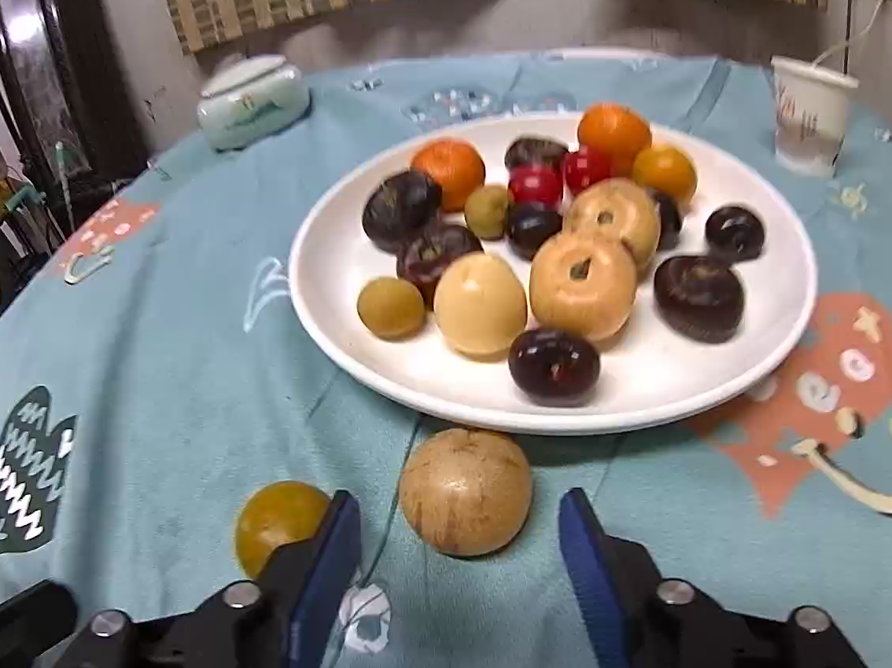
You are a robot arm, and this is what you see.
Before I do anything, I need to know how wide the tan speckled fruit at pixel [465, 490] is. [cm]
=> 4.0 centimeters
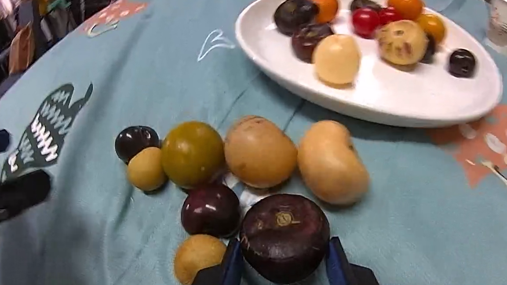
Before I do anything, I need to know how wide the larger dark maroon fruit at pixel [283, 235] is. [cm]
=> 3.9 centimeters
